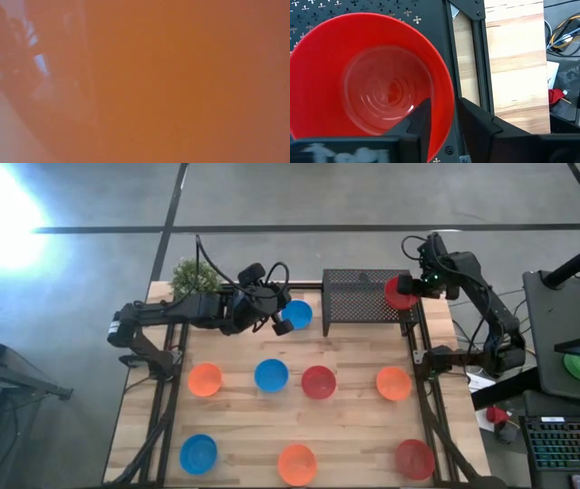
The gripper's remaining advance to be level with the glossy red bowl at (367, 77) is 39 mm.
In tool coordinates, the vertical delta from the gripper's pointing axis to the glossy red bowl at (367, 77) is 9 mm up.
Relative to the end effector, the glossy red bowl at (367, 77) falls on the left.
